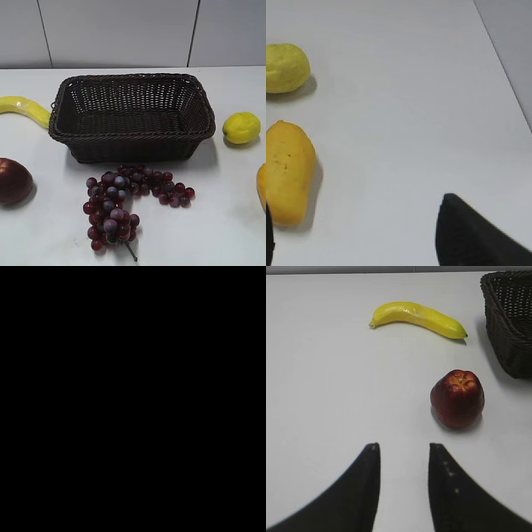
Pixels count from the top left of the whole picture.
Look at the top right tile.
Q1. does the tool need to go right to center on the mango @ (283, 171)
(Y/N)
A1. N.

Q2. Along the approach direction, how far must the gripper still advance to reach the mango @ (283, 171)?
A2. 19 centimeters in the pointing direction.

